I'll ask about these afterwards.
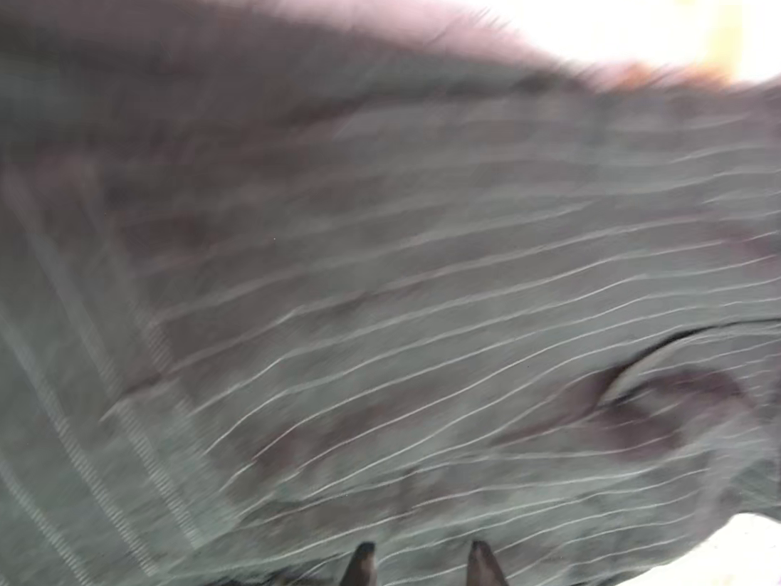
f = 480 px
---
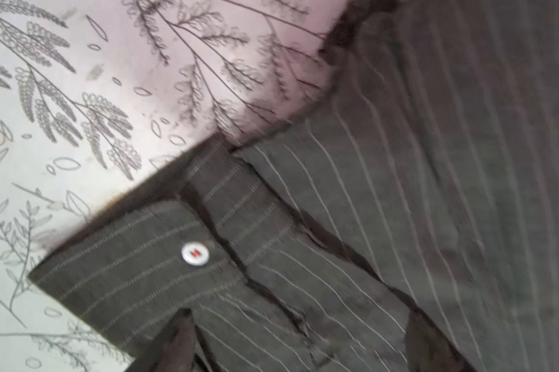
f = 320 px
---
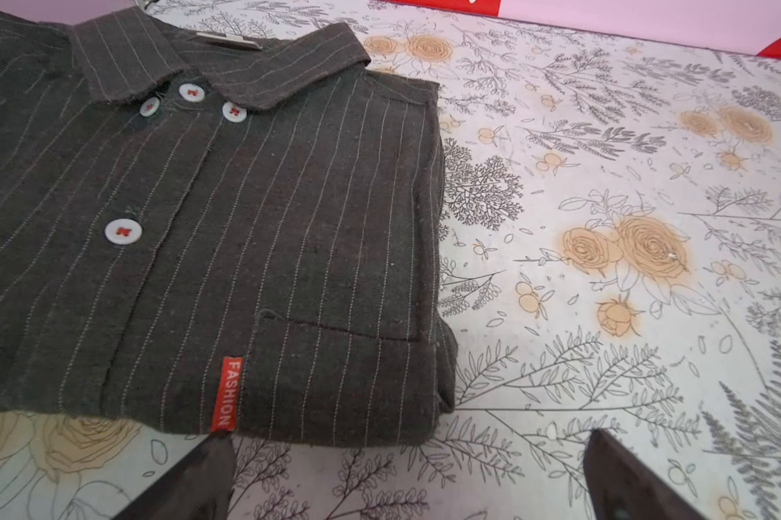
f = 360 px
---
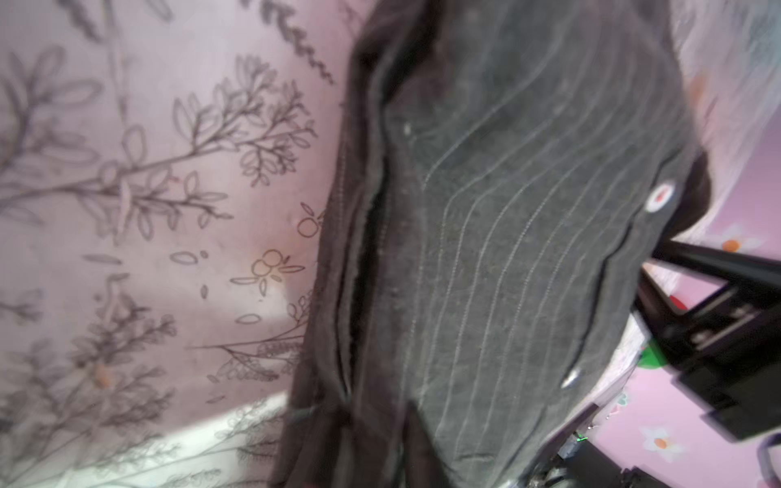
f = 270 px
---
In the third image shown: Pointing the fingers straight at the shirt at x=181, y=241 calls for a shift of 95 mm left and 22 mm up.
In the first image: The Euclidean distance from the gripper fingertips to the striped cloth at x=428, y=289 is 82 mm.
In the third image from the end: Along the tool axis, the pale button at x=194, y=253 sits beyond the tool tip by 41 mm.
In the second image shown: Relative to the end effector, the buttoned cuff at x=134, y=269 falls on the left.
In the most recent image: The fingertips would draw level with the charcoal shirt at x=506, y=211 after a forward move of 17 mm.
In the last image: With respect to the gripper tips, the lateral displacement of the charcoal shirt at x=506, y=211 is 39 mm right.
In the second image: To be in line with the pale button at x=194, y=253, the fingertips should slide 44 mm left.
